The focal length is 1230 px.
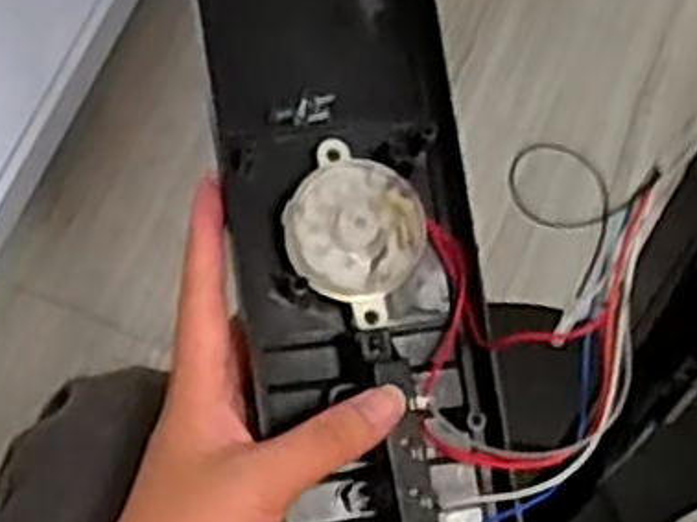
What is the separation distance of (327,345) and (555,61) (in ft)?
2.540

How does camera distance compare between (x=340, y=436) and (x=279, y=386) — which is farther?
(x=279, y=386)

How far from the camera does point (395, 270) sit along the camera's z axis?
1.476ft

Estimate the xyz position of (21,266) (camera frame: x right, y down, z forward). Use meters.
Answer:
(-0.286, 0.005, 1.068)

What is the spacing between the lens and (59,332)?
1.079 meters

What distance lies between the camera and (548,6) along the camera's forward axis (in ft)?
3.941

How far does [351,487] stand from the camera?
0.446 metres

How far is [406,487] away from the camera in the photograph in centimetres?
42.8

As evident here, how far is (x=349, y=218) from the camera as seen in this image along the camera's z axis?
447 millimetres

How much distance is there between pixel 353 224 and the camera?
44.7 centimetres

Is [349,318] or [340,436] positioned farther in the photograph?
[349,318]

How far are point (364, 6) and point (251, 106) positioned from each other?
5.7 centimetres

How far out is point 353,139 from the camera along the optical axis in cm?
47.7

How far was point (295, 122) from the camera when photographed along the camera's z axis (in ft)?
1.556

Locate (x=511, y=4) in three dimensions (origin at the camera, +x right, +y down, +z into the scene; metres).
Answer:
(0.155, -0.244, 1.200)

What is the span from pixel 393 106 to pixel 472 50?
721mm

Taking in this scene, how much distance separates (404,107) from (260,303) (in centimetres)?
9.4

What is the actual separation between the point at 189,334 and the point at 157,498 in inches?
2.30

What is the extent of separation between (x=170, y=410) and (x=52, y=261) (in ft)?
2.256

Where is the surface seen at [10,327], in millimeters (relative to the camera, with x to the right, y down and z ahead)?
(-295, 58, 1062)
